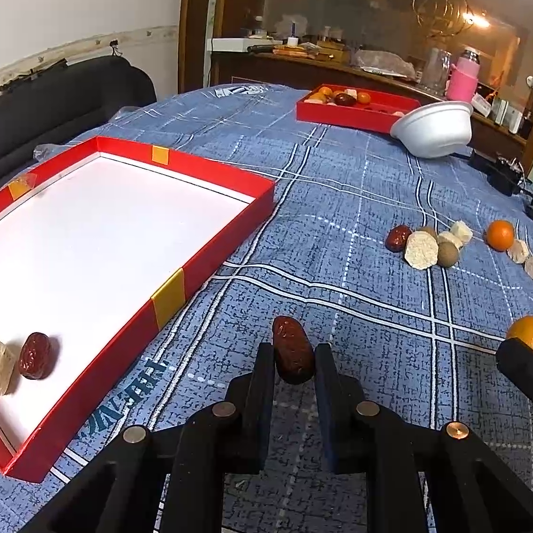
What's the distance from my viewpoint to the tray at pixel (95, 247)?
approximately 18.4 cm
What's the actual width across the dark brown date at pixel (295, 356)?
approximately 1.5 cm
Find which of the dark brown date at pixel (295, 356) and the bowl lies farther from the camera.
the bowl
